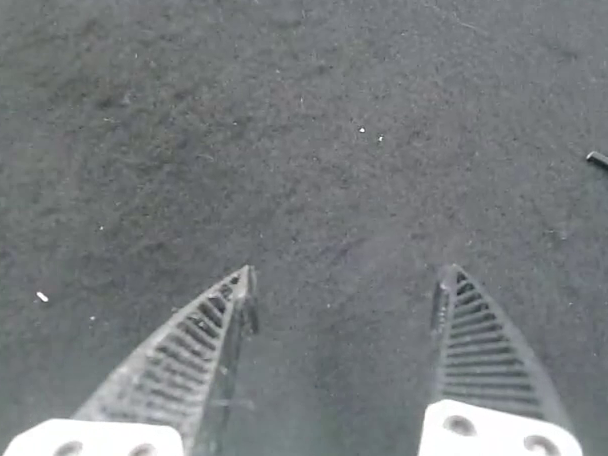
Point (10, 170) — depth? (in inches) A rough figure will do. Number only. 7
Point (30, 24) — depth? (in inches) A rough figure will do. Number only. 7
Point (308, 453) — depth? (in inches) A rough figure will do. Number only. 6
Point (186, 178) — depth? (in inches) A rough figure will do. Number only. 7
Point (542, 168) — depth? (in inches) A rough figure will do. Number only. 8
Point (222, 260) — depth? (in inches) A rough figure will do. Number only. 7
